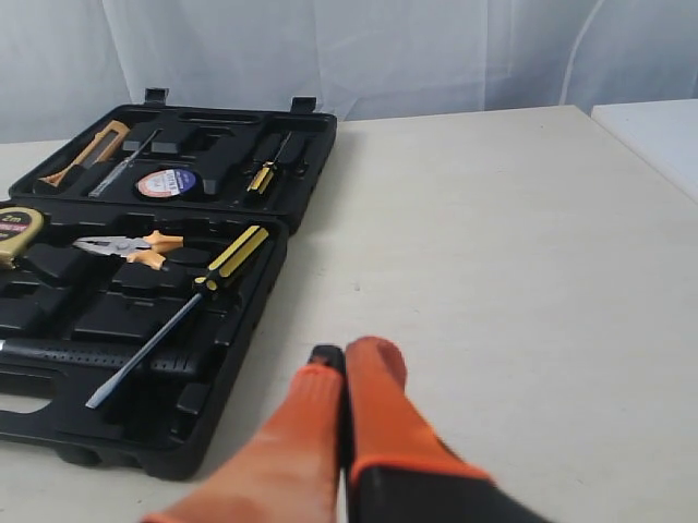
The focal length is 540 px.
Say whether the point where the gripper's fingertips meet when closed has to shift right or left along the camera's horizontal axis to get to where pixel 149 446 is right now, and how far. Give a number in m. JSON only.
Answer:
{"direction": "left", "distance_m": 0.103}

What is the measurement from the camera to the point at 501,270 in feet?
1.434

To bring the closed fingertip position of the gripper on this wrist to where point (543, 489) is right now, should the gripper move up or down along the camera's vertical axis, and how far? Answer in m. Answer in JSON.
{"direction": "down", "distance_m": 0.099}

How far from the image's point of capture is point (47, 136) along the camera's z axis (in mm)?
790

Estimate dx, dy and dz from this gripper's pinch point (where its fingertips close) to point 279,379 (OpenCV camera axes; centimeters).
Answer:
(-4.3, 5.9, 22.8)

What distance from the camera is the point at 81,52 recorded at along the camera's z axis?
2.403ft

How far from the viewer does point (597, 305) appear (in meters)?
0.400

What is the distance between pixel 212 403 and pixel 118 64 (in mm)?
600

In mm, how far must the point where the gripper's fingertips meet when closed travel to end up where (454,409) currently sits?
228

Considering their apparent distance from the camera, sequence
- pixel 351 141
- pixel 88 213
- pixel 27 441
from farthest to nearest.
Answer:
pixel 351 141
pixel 88 213
pixel 27 441

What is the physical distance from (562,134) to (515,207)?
0.199 metres

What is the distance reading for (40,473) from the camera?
29.8cm

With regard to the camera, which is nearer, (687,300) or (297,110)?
(687,300)

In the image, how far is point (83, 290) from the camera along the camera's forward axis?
0.406m

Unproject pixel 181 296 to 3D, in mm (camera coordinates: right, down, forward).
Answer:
(-117, 41, 382)

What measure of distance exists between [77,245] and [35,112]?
44.0 centimetres

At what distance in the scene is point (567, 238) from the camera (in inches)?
18.64

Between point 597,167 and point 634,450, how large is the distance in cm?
36.1

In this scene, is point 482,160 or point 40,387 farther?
point 482,160

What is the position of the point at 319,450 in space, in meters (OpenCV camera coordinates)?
(-0.004, 0.029, 0.075)

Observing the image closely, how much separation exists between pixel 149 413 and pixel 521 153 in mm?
480

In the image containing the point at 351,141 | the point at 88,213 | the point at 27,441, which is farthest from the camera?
the point at 351,141

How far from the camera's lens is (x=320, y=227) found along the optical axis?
1.629 feet

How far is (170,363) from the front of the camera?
12.85 inches

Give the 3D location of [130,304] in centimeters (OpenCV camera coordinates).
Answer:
(-15.2, 4.6, 37.9)

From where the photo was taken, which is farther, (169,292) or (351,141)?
(351,141)

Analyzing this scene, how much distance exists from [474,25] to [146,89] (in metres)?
0.452
